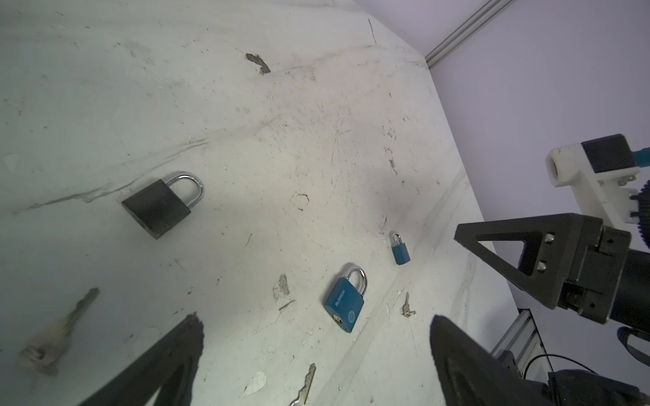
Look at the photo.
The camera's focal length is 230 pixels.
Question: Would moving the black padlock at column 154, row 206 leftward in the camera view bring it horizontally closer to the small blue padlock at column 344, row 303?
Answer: no

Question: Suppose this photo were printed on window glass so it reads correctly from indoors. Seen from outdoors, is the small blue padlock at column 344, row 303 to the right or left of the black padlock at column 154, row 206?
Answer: left

